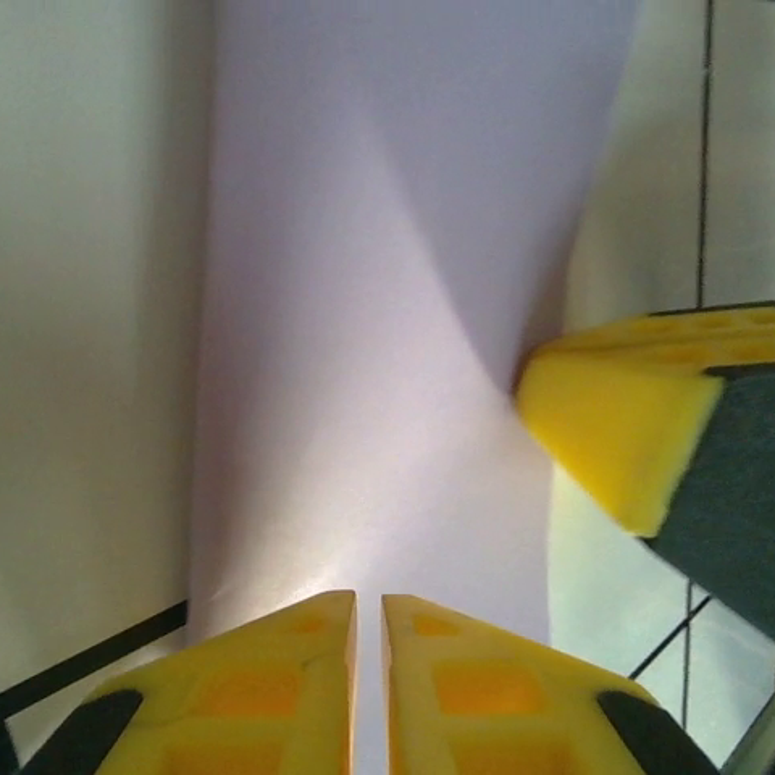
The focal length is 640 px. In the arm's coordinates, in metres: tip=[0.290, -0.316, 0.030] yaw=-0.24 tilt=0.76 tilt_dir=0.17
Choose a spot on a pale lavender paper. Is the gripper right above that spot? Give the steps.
Pale lavender paper: at (409, 144)
Going straight down, the gripper lands at: (286, 574)
Offset right in the picture ~ 0.027 m
Offset up in the picture ~ 0.072 m
Picture right, in the arm's axes = (cos(yaw), sin(yaw)) = (cos(-0.24), sin(-0.24)) = (0.971, -0.238)
Picture up, in the arm's axes = (-sin(yaw), cos(yaw)) = (0.238, 0.971)
Move = offset right * picture right + offset up * picture up = 0.027 * (0.971, -0.238) + 0.072 * (0.238, 0.971) = (0.043, 0.063) m
New position = tip + move = (0.290, -0.316) + (0.043, 0.063) = (0.333, -0.253) m
Length of the move = sqrt(0.043**2 + 0.063**2) = 0.076 m
Lined up (within 0.02 m)? 0.076 >= 0.02, so no
